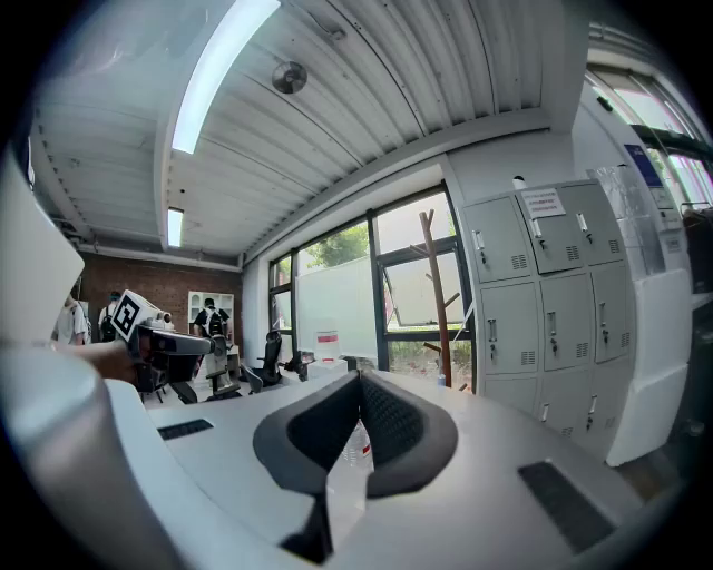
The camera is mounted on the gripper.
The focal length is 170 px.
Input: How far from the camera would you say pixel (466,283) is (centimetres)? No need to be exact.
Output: Approximately 140 cm
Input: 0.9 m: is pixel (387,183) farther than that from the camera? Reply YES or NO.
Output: YES
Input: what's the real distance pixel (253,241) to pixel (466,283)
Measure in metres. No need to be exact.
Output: Approximately 3.98 m
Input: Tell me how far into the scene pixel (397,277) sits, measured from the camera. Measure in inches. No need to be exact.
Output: Approximately 79 in
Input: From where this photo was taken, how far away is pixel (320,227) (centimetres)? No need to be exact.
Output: Approximately 254 cm
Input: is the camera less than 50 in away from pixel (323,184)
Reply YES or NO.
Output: NO
